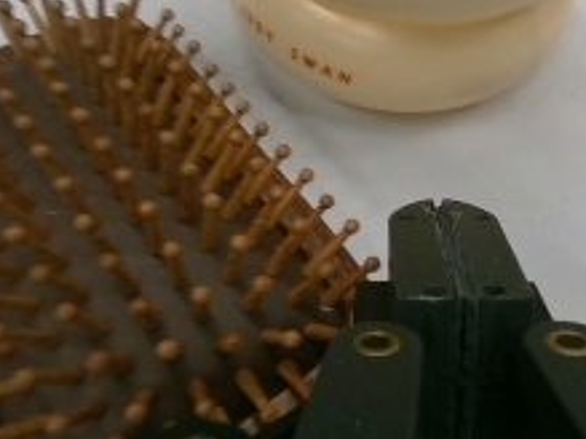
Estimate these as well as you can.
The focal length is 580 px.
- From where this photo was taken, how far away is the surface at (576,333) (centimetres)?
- 6.5 centimetres
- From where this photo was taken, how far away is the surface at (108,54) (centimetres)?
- 13.1 centimetres
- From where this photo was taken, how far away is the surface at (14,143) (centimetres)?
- 12.0 centimetres
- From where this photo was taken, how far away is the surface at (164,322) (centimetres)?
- 9.7 centimetres
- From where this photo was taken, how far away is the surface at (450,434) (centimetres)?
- 7.4 centimetres
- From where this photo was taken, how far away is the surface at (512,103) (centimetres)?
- 16.7 centimetres
